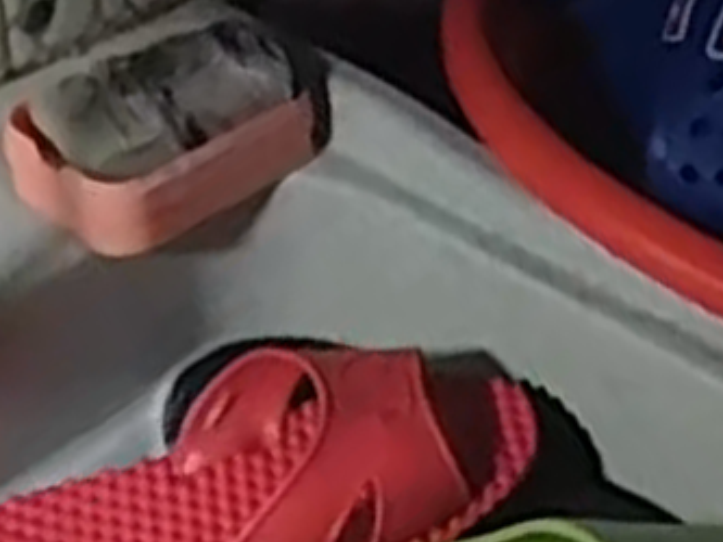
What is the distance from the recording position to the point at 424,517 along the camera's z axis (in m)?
0.64

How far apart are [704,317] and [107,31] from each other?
30.4 cm

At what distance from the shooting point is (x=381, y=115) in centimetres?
74.6

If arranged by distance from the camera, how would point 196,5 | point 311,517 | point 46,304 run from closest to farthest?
point 311,517
point 46,304
point 196,5

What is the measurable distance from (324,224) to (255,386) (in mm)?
87

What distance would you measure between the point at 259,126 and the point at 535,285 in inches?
5.35

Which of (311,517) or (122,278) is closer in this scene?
(311,517)

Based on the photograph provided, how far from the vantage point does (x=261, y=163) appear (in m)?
0.73

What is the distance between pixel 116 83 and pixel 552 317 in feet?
0.67

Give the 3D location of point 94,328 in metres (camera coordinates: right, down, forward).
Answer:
(-0.114, 0.025, 0.732)

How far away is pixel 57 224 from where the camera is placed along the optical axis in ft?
2.34

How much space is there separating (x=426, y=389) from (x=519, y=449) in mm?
44

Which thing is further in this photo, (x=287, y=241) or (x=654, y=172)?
(x=287, y=241)

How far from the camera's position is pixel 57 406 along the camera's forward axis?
728 mm

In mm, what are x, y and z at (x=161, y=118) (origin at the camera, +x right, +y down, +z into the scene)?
(-82, -62, 711)

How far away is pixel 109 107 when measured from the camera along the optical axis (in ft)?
2.34

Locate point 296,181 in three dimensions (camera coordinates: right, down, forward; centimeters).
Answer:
(-2.8, -3.9, 74.9)

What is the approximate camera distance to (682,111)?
672 mm

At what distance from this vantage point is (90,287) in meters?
0.72

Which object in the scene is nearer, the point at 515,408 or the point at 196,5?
the point at 515,408

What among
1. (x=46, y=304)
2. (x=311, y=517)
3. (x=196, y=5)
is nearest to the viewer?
(x=311, y=517)

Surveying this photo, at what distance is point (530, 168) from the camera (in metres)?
0.71

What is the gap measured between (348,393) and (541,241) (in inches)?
4.18
